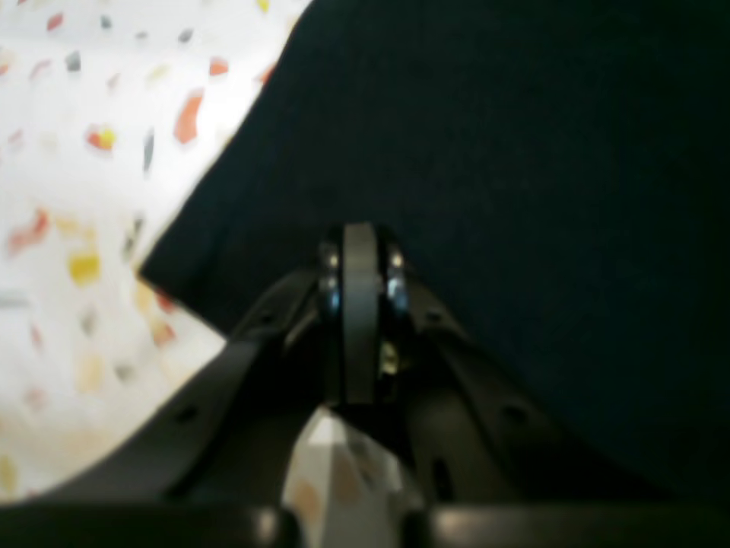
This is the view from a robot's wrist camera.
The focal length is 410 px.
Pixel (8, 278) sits 13.9 centimetres from the camera.
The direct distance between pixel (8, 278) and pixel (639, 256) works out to 19.6 centimetres.
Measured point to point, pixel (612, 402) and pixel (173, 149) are 14.6 centimetres apart.
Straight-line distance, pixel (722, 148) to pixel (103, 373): 18.1 centimetres.
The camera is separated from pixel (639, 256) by 10.5 centimetres.
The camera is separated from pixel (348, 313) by 9.7 centimetres.
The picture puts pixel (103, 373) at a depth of 12.1 centimetres.
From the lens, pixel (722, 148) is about 10.6 centimetres away.
